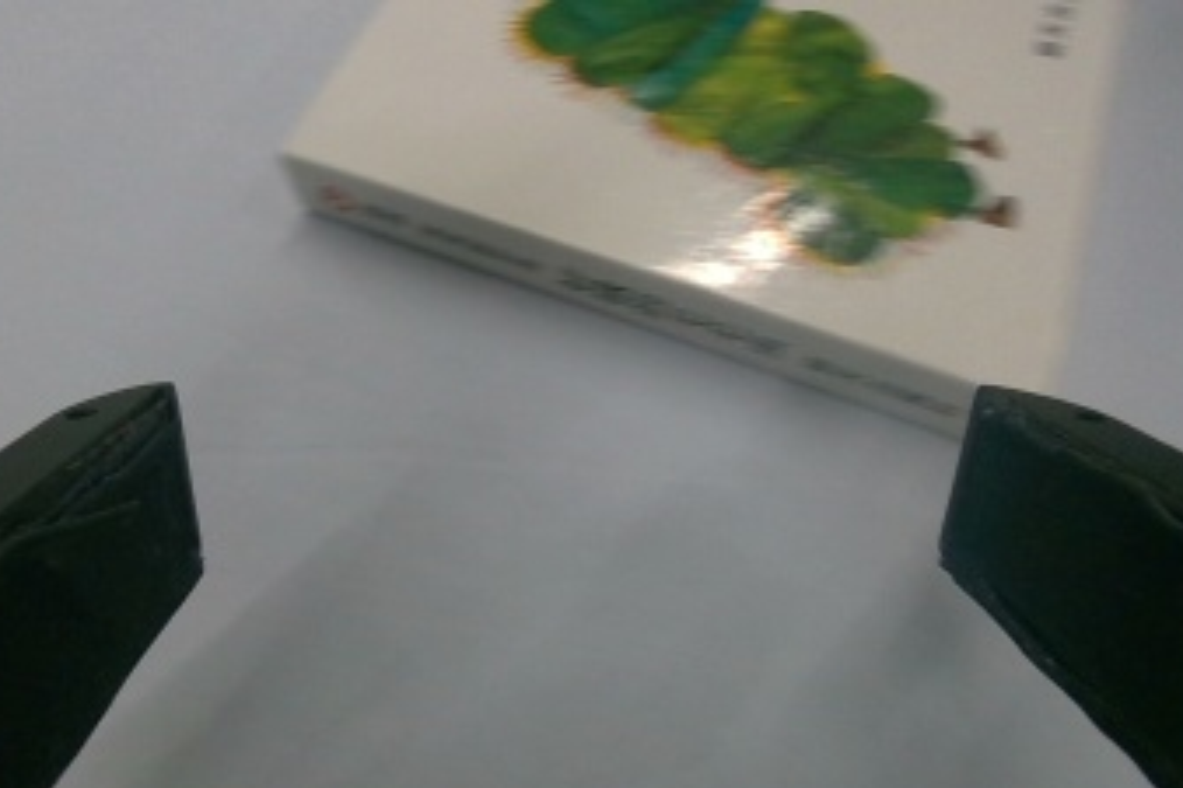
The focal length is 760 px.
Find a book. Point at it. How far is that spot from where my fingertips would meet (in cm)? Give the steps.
Where the fingertips would meet: pixel (589, 434), depth ≈ 11.2 cm
Book: pixel (761, 176), depth ≈ 12.8 cm
Forward = object depth − fingertip depth = 12.8 − 11.2 = 1.6 cm
Right of the fingertips ≈ 3.1 cm
Down from the fingertips ≈ -4.3 cm
Straight-line distance = √(forward² + right² + down²) = √(1.6² + 3.1² + (-4.3)²) = 5.5 cm
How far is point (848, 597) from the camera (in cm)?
11.5
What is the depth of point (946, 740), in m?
0.107
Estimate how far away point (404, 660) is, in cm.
11.5
